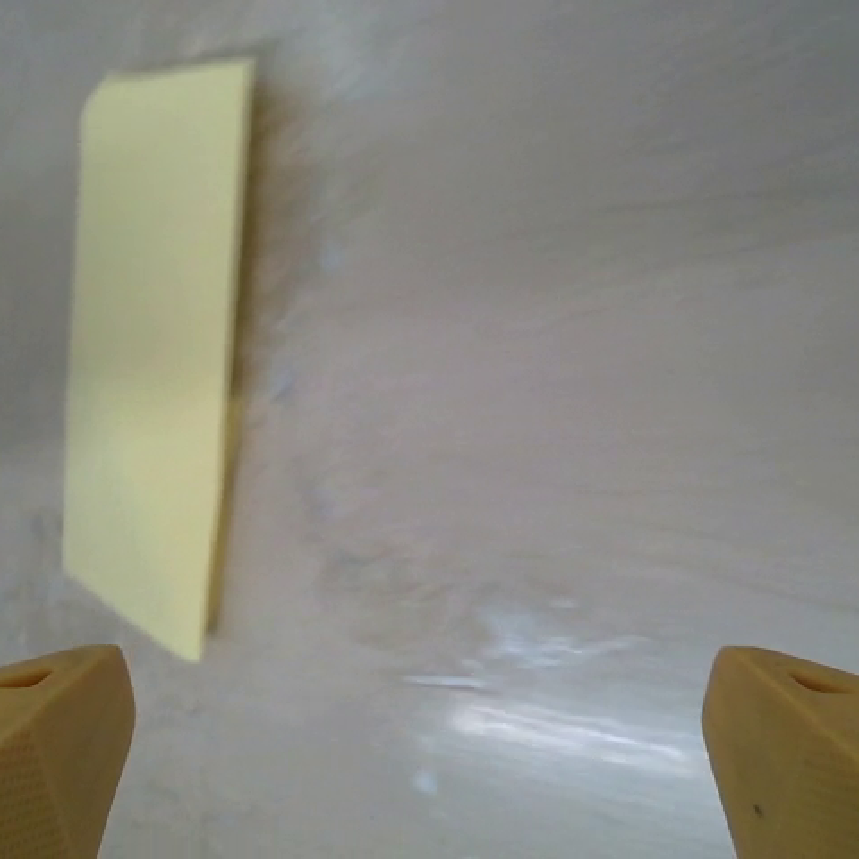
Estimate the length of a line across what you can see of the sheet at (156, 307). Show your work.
Real size: about 21.0 cm
Opposite edges: (140, 629), (169, 70)
Size in the image = sqrt((169 - 140)^2 + (629 - 70)^2) = 560 px
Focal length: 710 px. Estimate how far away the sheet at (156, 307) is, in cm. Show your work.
Distance from the camera = focal length * real size / size in the image = 710 * 21.0 / 560 = 26.6 cm
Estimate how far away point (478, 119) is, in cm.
18.6
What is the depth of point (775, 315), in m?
0.152
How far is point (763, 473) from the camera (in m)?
0.156
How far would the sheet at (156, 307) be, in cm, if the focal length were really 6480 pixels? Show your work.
Distance from the camera = focal length * real size / size in the image = 6480 * 21.0 / 560 = 243.0 cm
